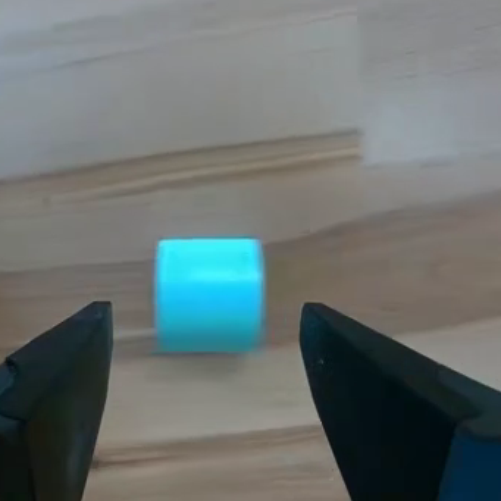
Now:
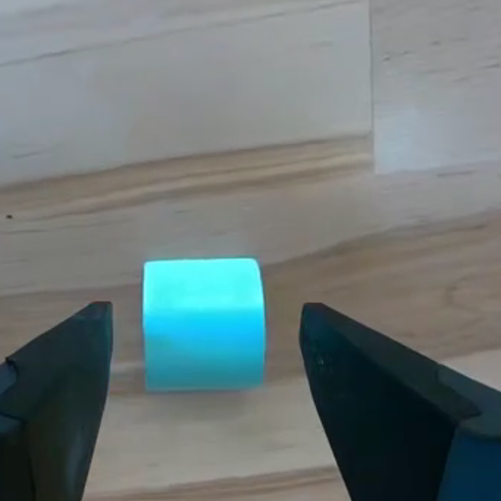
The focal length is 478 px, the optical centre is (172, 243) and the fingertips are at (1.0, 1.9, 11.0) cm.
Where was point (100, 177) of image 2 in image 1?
[125, 166]
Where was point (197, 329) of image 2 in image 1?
[204, 297]
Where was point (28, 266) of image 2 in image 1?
[63, 243]
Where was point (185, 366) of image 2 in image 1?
[192, 328]
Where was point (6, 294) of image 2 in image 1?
[44, 267]
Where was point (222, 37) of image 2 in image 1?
[231, 46]
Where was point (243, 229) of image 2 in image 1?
[247, 212]
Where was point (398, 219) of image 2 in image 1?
[385, 204]
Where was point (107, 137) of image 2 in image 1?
[131, 132]
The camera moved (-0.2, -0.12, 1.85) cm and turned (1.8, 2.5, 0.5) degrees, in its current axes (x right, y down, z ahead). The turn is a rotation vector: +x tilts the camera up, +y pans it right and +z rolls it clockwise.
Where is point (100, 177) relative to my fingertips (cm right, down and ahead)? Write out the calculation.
Same point in image 1: (125, 166)
Lens distortion: small
Corrected for the turn = (125, 166) rotated by (-1.8, -2.5, -0.5) degrees = (103, 181)
Parallax in y = 181 - 177 = 4 px, too small to triangulate
Estimated depth: about 11.9 cm
Right of the camera = (x - centre x) * depth / focal length = (100 - 172) * 11.9 / 478 = -1.8 cm
Down from the camera = (y - centre y) * depth / focal length = (177 - 243) * 11.9 / 478 = -1.6 cm
From the fingertips = (right, down, depth) - fingertips = (-1.8, -1.6, 11.9) - (1.0, 1.9, 11.0) = (-2.8, -3.5, 0.9) cm
Would closing now pinch that exact spot? no
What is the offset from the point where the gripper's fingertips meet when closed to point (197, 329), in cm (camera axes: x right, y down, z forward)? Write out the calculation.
Same point in image 1: (204, 297)
Lens distortion: small
Corrected for the turn = (204, 297) rotated by (-1.8, -2.5, -0.5) degrees = (184, 312)
Parallax in y = 312 - 329 = -17 px
Pixels from centre = 312 - 243 = 69 px
Depth = (focal length * move down - pixels from centre * move ahead) / parallax = (478 * (-0.12) - 69 * 1.85) / (-17) = (-57.36 - 127.65) / (-17) = -185.01 / (-17) = 10.9 cm
Right of the camera = (x - centre x) * depth / focal length = (197 - 172) * 10.9 / 478 = 0.6 cm
Down from the camera = (y - centre y) * depth / focal length = (329 - 243) * 10.9 / 478 = 2.0 cm
From the fingertips = (right, down, depth) - fingertips = (0.6, 2.0, 10.9) - (1.0, 1.9, 11.0) = (-0.4, 0.1, -0.1) cm
Would closing now pinch that exact spot? yes
